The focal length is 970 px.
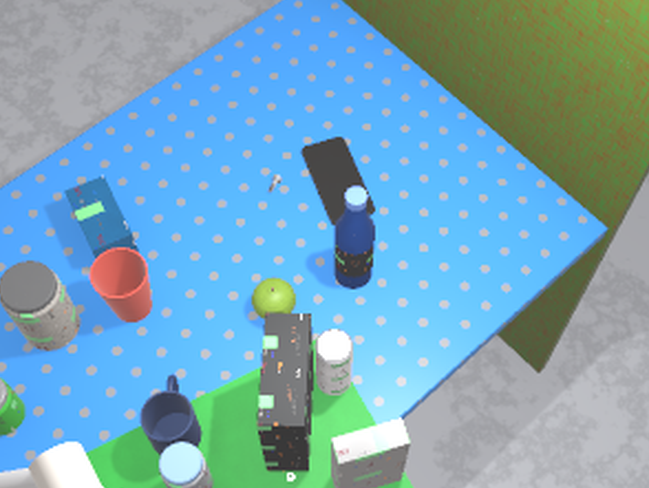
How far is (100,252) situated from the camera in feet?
4.948

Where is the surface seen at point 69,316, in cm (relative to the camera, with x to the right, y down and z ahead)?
(-37.0, 10.7, 144.8)

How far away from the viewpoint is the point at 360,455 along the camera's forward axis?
3.999 ft

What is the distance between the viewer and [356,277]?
4.910ft

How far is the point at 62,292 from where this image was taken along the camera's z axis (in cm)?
140.9

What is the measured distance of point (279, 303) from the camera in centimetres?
146.0

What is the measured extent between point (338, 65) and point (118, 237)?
1.693ft

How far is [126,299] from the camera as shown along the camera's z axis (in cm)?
141.4

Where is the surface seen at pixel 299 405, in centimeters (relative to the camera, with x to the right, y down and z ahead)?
(-3.1, 20.3, 122.2)

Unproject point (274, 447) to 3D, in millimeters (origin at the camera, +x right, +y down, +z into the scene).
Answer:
(-65, 270, 1288)

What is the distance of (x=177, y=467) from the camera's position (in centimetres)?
127.8

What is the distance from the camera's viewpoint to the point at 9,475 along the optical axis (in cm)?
107.3

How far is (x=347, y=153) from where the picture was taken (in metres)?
1.645
